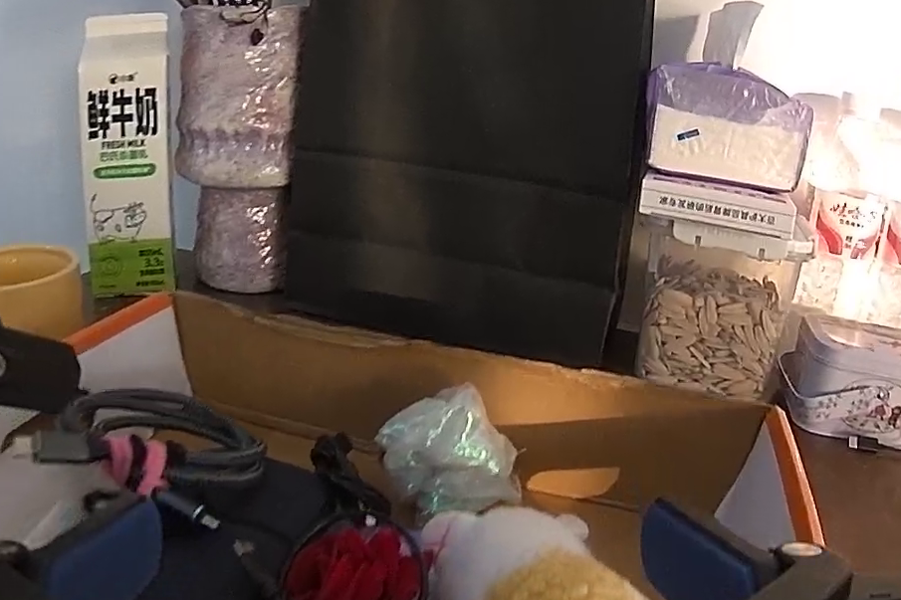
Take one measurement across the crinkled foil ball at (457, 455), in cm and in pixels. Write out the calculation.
True size ≈ 5.4 cm
Opposite edges: (390, 483), (504, 436)
Apparent size = sqrt((504 - 390)^2 + (483 - 436)^2) = 123 px
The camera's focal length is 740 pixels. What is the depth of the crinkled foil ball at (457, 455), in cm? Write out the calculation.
Distance = focal length * true size / apparent size = 740 * 5.4 / 123 = 32.5 cm
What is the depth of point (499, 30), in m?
0.476
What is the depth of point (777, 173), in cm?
41.2
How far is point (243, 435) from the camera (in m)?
0.315
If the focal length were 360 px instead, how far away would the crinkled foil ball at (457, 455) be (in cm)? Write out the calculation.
Distance = focal length * true size / apparent size = 360 * 5.4 / 123 = 15.8 cm
